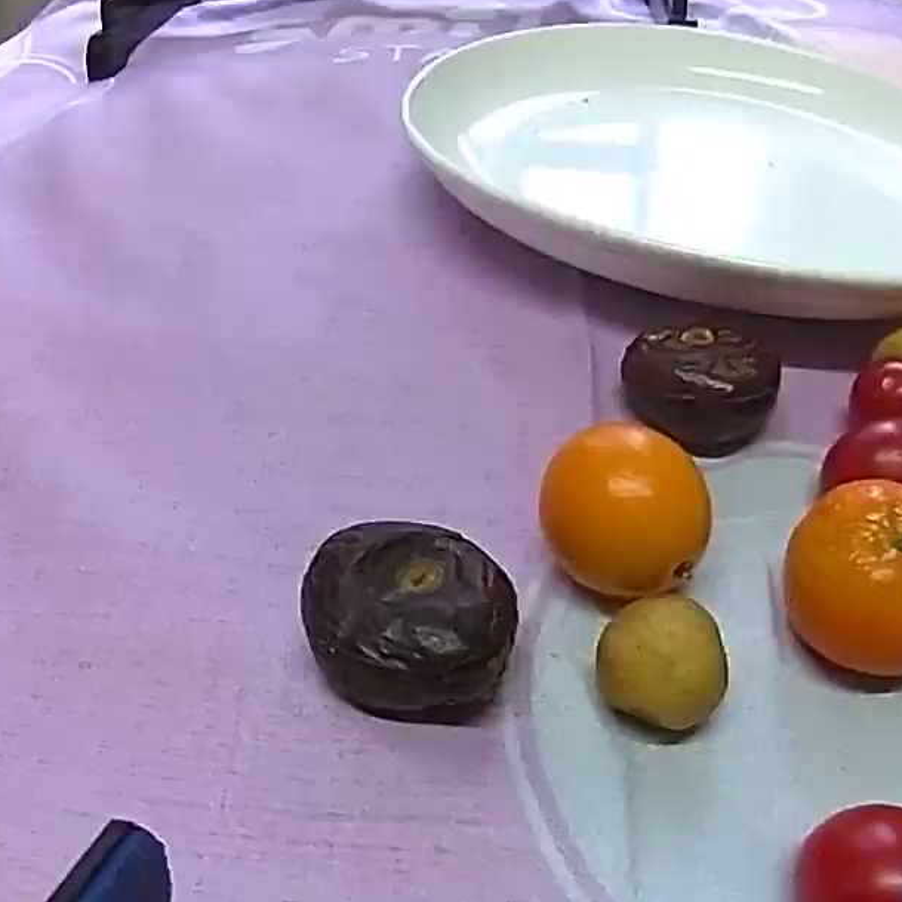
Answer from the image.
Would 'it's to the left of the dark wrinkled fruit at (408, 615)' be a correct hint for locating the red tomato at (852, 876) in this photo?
no
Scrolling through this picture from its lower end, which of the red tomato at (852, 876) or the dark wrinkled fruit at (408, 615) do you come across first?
the red tomato
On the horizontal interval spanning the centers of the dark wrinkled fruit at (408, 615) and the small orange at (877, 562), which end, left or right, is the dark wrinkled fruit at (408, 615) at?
left
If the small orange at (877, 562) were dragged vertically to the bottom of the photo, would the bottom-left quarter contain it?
no
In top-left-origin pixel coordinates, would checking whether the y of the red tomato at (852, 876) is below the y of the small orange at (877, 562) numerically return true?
no
